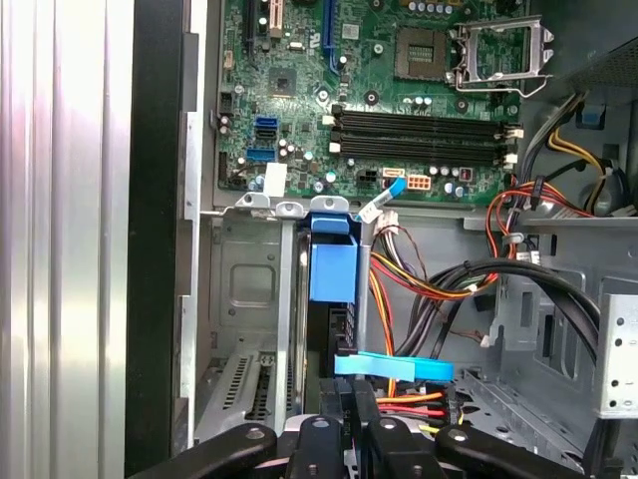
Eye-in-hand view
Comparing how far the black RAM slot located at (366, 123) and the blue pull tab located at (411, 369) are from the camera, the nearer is the blue pull tab.
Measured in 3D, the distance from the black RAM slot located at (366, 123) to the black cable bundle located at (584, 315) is 8 inches.
